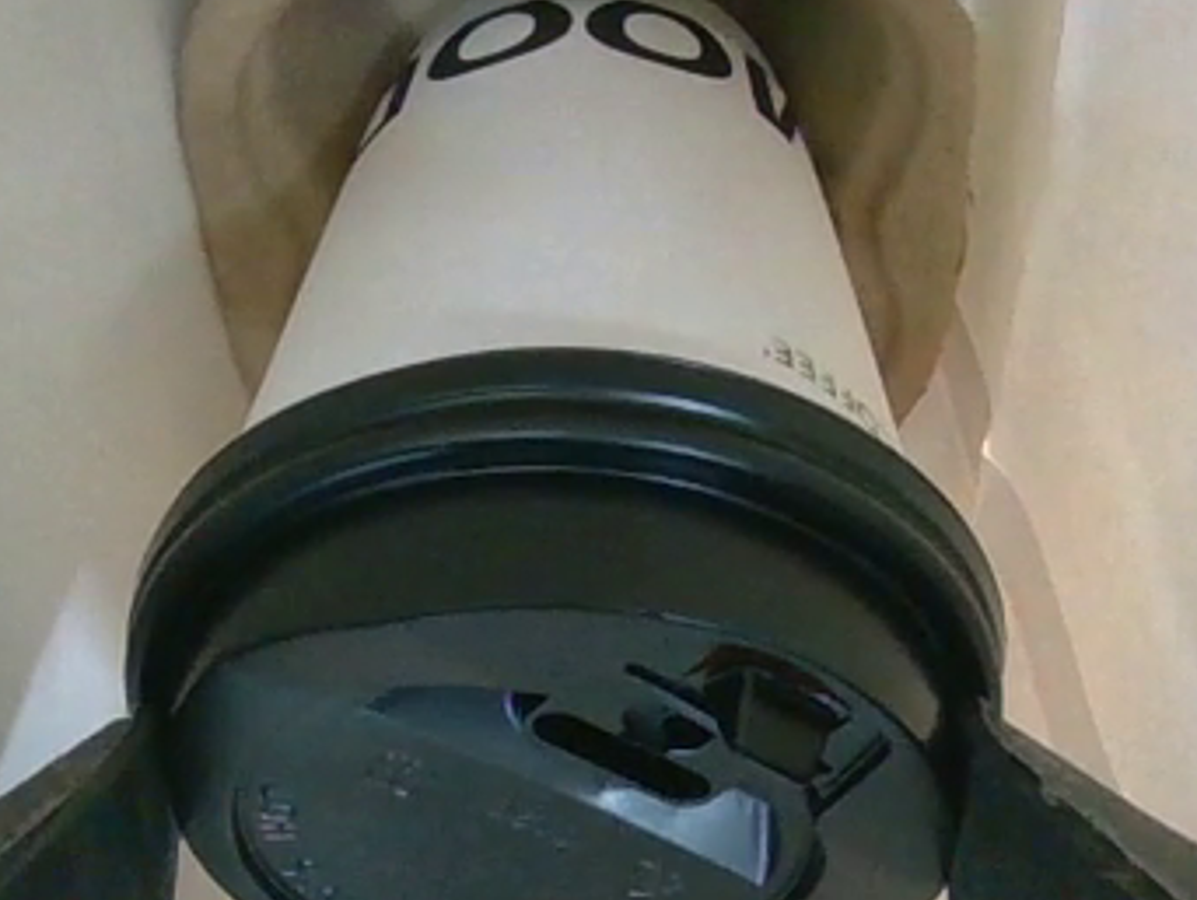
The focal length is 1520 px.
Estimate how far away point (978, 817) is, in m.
0.133
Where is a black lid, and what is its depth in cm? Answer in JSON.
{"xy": [568, 604], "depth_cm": 12.0}
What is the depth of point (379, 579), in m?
0.124
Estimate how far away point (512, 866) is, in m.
0.142
